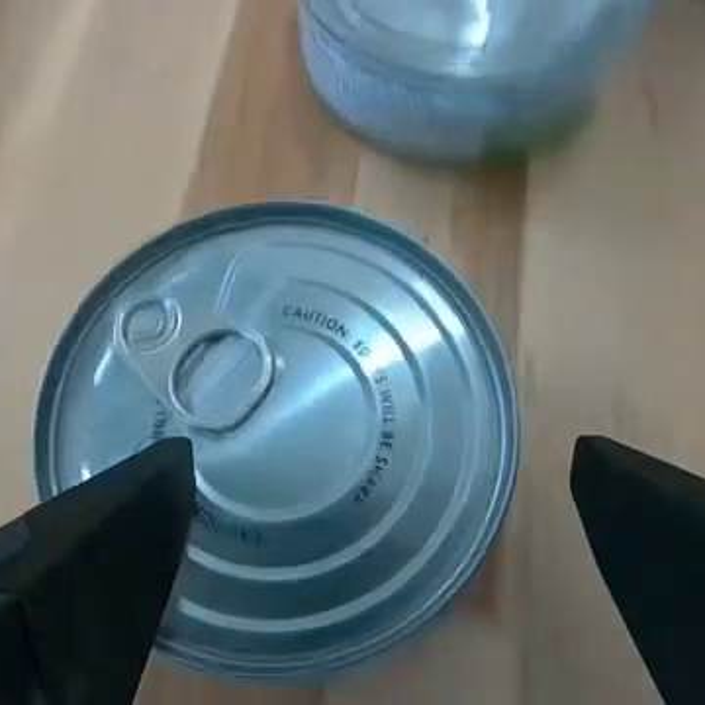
> If the jaws kept going straight ahead, would they pass within 40 mm of the green-label tuna tin at column 282, row 339?
[a] Yes [b] No
[a]
> remaining fingertip advance to the green-label tuna tin at column 282, row 339? Give it in mm.
14 mm.
